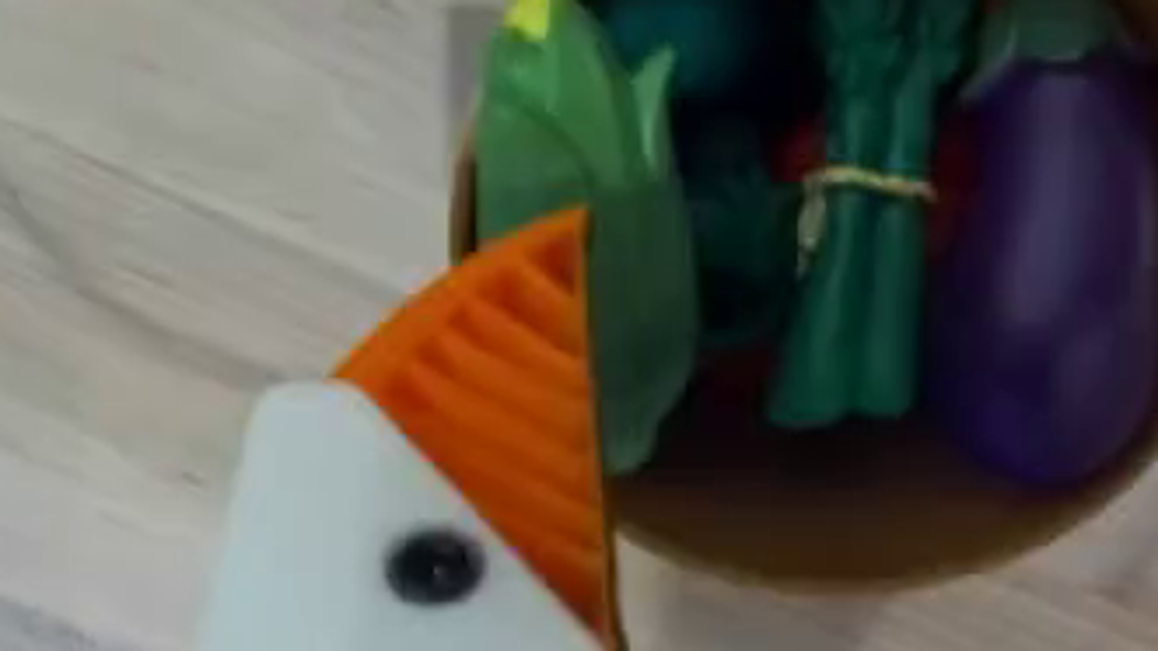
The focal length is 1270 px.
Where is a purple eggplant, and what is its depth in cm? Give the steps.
Pixel: (1058, 281)
Opposite edges: (1033, 484), (1083, 60)
Size in pixels = √((1083 - 1033)² + (484 - 60)²) = 427 px
Real size ≈ 8.0 cm
Distance = focal length · real size / size in pixels = 1270 · 8.0 / 427 = 23.8 cm
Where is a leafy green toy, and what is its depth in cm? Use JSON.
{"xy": [893, 36], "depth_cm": 24.5}
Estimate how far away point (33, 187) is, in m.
0.34
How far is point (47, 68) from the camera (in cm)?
33.0
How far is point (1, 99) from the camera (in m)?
0.33
